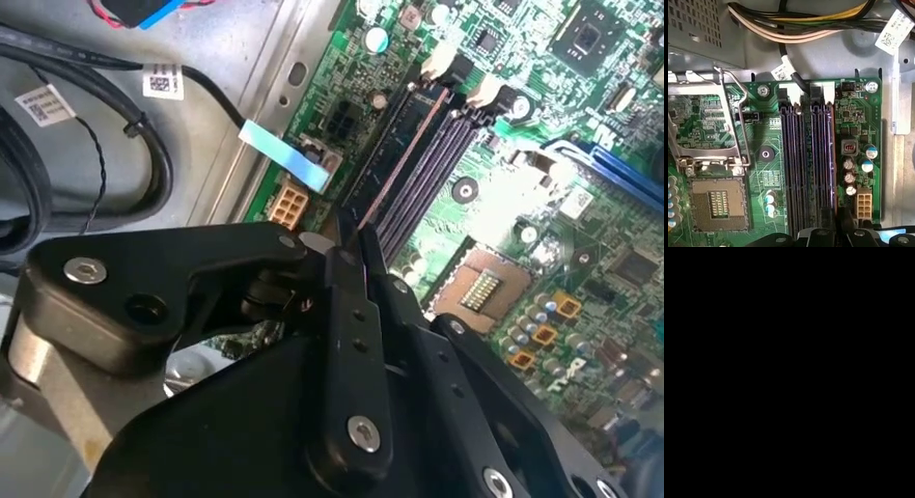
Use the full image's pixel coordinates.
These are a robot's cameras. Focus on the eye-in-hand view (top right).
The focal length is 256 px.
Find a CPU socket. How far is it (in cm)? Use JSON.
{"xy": [716, 203], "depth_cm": 18.7}
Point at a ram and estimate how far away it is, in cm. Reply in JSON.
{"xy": [832, 175], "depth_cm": 17.1}
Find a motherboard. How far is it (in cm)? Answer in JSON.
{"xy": [765, 181], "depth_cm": 18.3}
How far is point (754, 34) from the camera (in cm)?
17.2
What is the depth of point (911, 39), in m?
0.157
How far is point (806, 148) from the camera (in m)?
0.172
